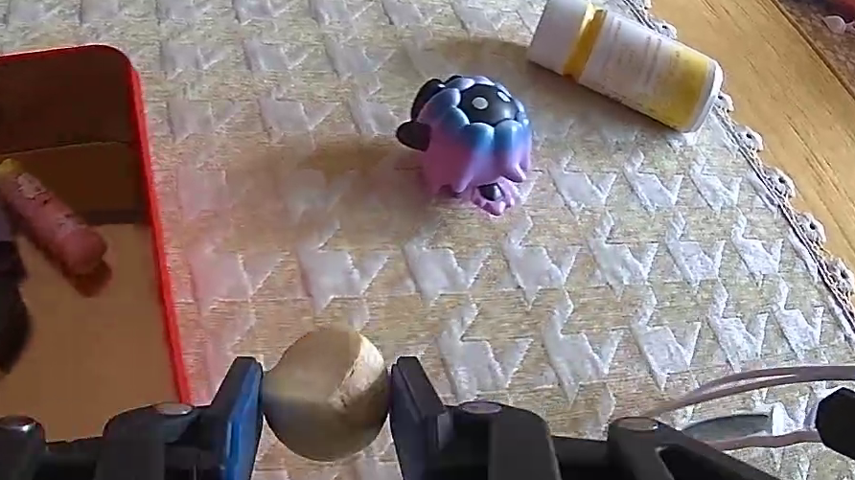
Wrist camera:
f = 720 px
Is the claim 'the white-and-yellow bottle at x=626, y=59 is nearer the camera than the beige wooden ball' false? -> yes
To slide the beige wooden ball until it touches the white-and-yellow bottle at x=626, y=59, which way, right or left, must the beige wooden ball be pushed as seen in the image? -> right
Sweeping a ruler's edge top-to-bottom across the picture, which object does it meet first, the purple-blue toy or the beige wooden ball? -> the purple-blue toy
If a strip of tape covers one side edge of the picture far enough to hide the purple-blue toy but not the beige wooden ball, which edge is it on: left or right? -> right
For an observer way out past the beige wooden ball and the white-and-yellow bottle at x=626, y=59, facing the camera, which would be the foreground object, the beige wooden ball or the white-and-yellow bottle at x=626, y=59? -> the white-and-yellow bottle
